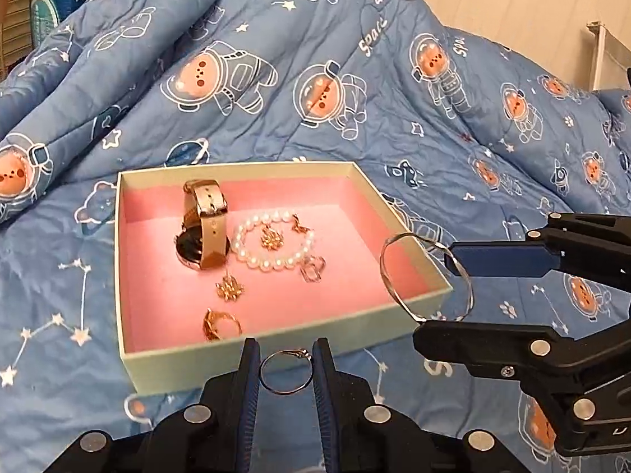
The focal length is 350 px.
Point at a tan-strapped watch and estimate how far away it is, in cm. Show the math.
Location: (208, 242)
Opposite edges: (202, 179), (202, 269)
Size in the image = 269 - 179 = 90 px
Real size ≈ 5.9 cm
Distance = focal length · real size / size in the image = 350 · 5.9 / 90 = 22.9 cm
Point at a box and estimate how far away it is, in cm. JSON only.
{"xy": [165, 298], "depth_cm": 21.7}
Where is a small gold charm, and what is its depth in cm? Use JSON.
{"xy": [230, 290], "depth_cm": 23.1}
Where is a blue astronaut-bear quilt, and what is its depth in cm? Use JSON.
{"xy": [376, 85], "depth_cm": 38.9}
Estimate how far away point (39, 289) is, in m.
0.188
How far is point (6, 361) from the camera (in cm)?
14.8
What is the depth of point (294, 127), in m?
0.361
